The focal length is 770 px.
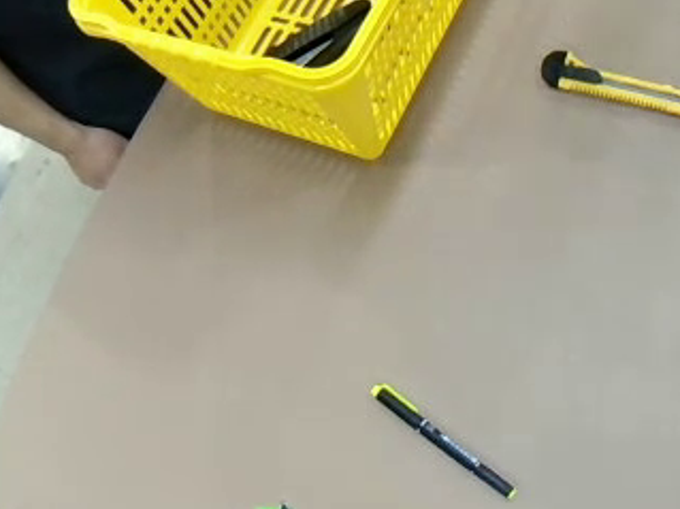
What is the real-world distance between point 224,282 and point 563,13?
388 mm

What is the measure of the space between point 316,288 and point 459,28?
274 millimetres

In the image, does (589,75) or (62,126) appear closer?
(589,75)

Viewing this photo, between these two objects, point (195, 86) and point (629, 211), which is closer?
point (629, 211)

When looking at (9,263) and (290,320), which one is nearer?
(290,320)

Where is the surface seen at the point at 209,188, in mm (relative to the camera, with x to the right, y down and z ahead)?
(-119, -59, 694)

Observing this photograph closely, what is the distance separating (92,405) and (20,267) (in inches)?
51.97

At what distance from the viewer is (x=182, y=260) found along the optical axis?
67.6 centimetres

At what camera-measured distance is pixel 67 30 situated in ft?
2.65

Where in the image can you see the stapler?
[318, 33]

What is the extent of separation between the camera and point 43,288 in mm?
1787

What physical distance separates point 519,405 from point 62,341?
0.41 metres

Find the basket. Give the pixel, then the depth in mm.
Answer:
[220, 11], 694 mm

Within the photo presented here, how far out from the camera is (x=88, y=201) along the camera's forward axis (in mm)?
1842

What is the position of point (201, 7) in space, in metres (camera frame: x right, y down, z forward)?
(-0.130, -0.223, 0.673)

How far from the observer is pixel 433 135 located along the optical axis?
0.66m

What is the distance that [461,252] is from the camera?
2.007 ft

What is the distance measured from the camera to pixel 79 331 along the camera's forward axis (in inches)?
26.80

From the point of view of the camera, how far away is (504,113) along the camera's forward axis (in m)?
0.65
